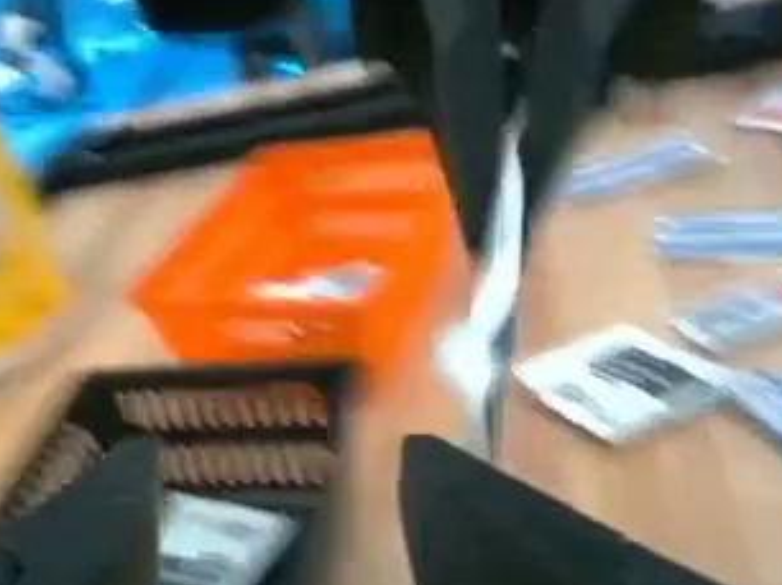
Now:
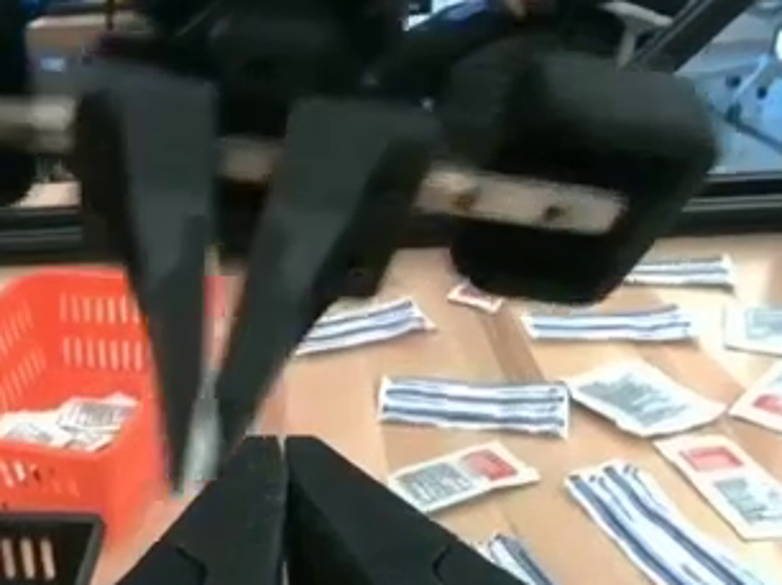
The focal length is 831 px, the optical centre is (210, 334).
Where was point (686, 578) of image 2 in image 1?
out of view
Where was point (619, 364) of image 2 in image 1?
out of view
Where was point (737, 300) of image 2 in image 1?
out of view
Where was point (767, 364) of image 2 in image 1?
out of view
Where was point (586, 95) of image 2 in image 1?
moved
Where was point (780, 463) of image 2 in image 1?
out of view
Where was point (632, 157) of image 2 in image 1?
out of view
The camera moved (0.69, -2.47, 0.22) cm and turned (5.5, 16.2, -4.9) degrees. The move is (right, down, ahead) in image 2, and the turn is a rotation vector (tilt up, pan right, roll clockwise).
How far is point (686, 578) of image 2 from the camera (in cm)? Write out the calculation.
Match in image 1: out of view, so can't triangulate
Estimated depth ≈ 29.8 cm
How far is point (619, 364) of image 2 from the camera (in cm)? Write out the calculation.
Match in image 1: out of view, so can't triangulate
Estimated depth ≈ 42.9 cm
